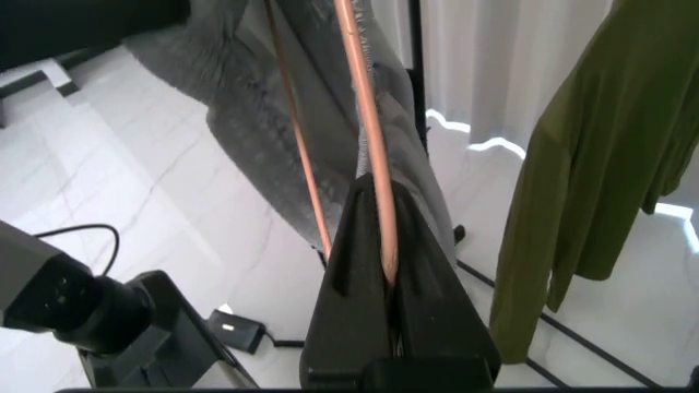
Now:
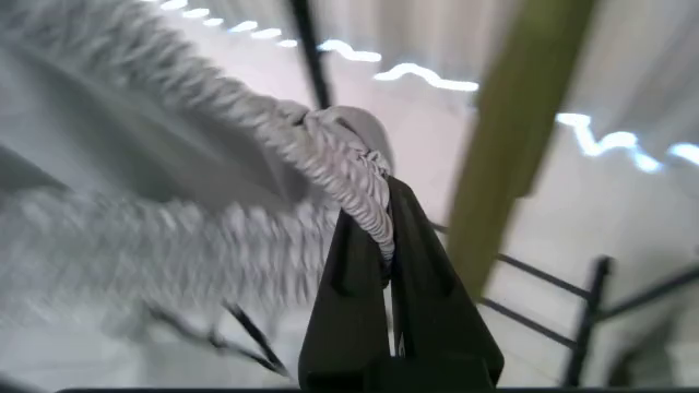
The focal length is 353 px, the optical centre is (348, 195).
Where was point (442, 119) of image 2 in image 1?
hidden
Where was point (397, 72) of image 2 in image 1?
[488, 144]
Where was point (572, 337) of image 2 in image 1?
out of view
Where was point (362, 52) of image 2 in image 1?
[453, 123]
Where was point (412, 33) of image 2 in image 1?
[505, 111]
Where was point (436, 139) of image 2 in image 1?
hidden
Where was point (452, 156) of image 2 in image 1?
hidden
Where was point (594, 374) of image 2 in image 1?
out of view
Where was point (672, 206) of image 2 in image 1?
out of view
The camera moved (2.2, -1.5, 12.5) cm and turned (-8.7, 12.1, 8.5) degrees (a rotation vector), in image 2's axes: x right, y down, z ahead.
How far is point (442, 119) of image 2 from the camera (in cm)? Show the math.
Match in image 1: hidden, so can't triangulate
Estimated depth: about 133.3 cm
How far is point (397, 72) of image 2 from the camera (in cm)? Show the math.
Match in image 1: (488, 144)
Lens distortion: small
With the camera's turn undone = (488, 144) rotated by (8.7, -12.1, -8.5) degrees = (398, 78)
Shift in y = 78 - 72 = 6 px, too small to triangulate
Estimated depth: about 149.1 cm
